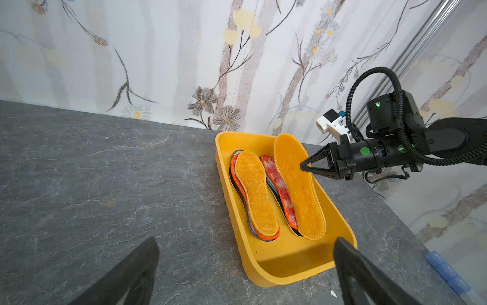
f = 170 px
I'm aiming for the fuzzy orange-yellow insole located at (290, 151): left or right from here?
Right, that's it.
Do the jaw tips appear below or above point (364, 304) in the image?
The jaw tips appear above point (364, 304) in the image.
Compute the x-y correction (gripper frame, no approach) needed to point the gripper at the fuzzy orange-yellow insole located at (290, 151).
Shift 105 mm to the right and 105 mm down.
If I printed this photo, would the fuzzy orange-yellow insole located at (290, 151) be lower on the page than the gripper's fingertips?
No.
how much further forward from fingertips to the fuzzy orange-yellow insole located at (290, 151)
Close to 312 mm.
